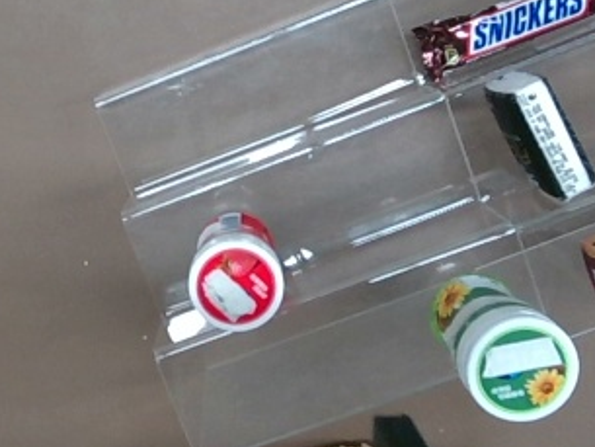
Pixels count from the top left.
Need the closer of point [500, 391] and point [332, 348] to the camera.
point [500, 391]
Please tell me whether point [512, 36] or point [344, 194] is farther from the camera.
point [344, 194]
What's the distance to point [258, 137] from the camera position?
570 millimeters
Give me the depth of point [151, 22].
550 millimeters
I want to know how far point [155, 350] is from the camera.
586 millimeters
